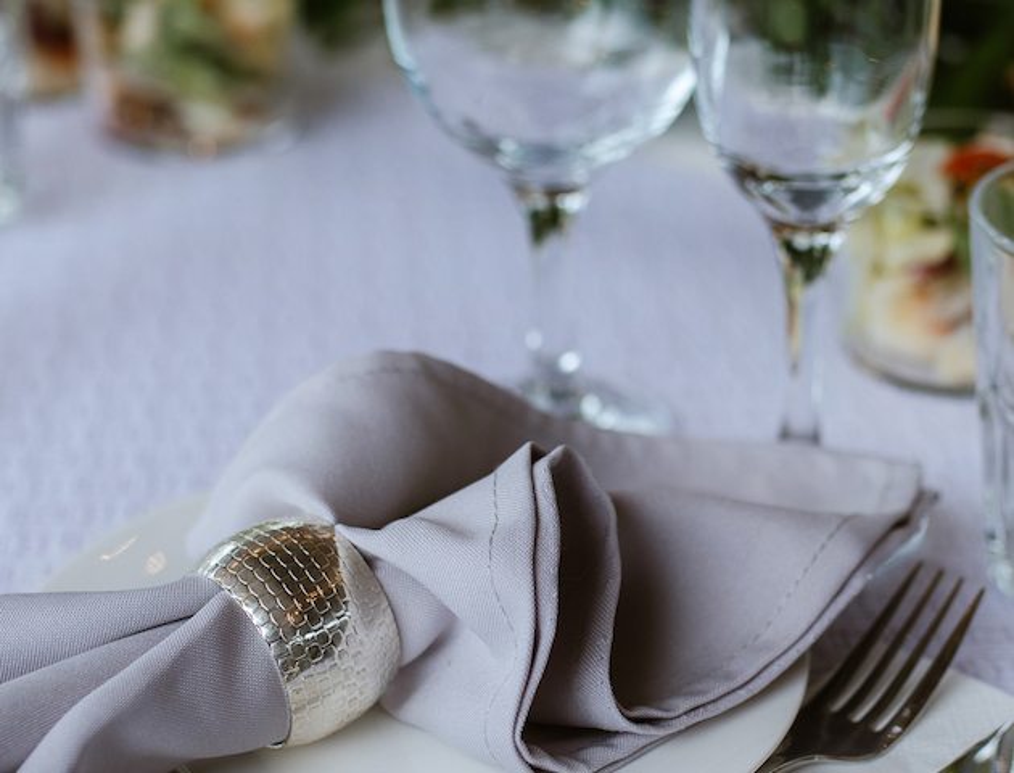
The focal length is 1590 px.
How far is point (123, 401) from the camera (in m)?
0.483
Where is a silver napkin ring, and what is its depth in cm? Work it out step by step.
Pixel: (313, 619)
Edges: (261, 525), (362, 712)
Apparent size = √((362 − 261)² + (712 − 525)²) = 213 px
True size ≈ 4.3 cm
Distance from the camera = focal length × true size / apparent size = 1590 × 4.3 / 213 = 32.1 cm
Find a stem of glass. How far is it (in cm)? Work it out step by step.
Pixel: (552, 298)
Edges: (549, 190), (556, 413)
Apparent size = √((556 − 549)² + (413 − 190)²) = 223 px
True size ≈ 6.8 cm
Distance from the camera = focal length × true size / apparent size = 1590 × 6.8 / 223 = 48.5 cm
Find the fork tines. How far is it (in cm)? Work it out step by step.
Pixel: (889, 657)
Edges: (849, 715), (963, 580)
Apparent size = √((963 − 849)² + (715 − 580)²) = 177 px
True size ≈ 4.0 cm
Distance from the camera = focal length × true size / apparent size = 1590 × 4.0 / 177 = 35.9 cm
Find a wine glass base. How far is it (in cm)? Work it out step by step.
Pixel: (602, 406)
Edges: (517, 388), (678, 422)
Apparent size = √((678 − 517)² + (422 − 388)²) = 165 px
True size ≈ 5.1 cm
Distance from the camera = focal length × true size / apparent size = 1590 × 5.1 / 165 = 49.1 cm
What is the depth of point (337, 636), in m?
0.319
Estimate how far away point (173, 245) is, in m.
0.585
